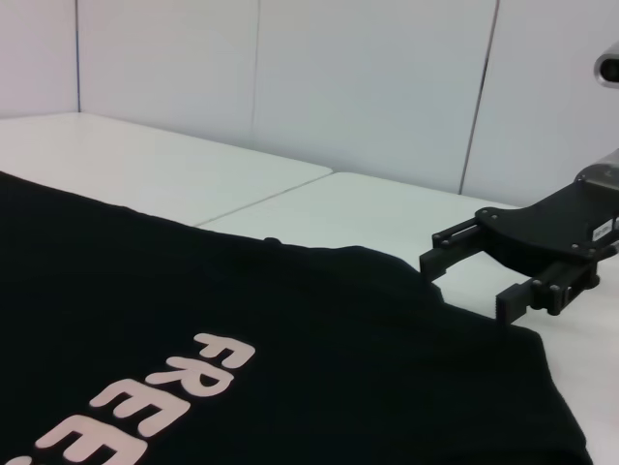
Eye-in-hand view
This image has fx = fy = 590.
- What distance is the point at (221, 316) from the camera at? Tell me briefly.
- 43.8 centimetres or so.
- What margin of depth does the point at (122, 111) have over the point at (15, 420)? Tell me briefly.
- About 74.0 centimetres further away.
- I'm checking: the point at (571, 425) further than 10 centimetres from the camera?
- yes
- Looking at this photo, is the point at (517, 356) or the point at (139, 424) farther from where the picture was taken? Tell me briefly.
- Farther: the point at (517, 356)
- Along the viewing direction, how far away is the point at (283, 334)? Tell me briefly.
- Somewhere near 42.2 centimetres.
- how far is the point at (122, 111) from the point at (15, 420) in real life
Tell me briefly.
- approx 82.4 centimetres
